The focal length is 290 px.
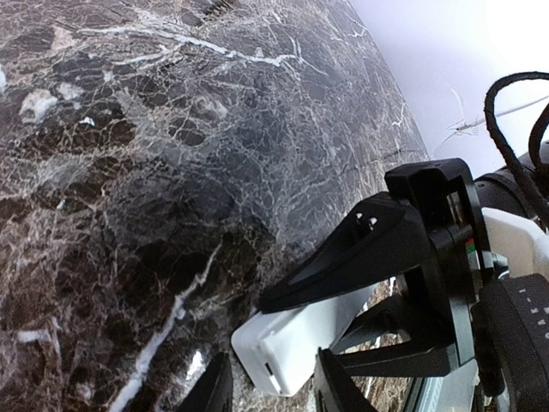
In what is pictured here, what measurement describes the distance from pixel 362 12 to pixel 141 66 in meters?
0.61

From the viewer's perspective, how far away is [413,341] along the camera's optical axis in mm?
118

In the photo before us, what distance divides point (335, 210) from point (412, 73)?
1.711ft

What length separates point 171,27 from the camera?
14.1 centimetres

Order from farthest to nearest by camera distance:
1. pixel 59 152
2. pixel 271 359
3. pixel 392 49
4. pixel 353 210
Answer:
1. pixel 392 49
2. pixel 353 210
3. pixel 271 359
4. pixel 59 152

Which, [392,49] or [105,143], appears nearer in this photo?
[105,143]

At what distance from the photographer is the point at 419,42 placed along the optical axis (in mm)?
506

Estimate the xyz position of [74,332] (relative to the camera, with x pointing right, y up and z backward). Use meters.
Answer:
(-0.064, -0.042, -0.077)

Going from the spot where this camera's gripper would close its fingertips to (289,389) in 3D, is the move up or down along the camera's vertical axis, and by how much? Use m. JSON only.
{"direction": "down", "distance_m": 0.024}

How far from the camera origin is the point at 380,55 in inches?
19.89

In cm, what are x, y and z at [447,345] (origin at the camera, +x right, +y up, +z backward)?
(8.0, -6.1, -10.4)

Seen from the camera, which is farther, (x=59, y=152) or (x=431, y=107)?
(x=431, y=107)

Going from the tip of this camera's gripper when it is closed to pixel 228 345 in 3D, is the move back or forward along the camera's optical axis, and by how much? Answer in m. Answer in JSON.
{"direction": "forward", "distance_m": 0.027}

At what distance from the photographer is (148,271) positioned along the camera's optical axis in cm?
10.4

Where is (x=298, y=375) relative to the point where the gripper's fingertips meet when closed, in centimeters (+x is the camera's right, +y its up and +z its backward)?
(1.1, -1.9, -2.1)

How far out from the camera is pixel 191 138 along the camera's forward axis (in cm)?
13.4

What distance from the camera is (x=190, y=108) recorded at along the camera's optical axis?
0.453 feet

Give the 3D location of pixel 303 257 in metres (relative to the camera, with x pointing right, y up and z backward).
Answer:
(0.021, -0.030, -0.171)

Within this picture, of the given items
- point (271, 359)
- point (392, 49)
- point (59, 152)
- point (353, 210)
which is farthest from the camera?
point (392, 49)

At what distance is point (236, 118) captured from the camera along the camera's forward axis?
16.0cm

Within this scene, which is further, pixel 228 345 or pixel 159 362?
pixel 228 345

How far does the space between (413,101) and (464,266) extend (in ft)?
1.95

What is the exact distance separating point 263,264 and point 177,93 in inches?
3.78

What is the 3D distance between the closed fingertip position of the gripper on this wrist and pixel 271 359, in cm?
1.7

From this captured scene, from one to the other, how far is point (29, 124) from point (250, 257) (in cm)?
11.4

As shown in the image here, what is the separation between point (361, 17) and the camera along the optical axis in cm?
53.2

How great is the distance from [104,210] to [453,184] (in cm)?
13.5
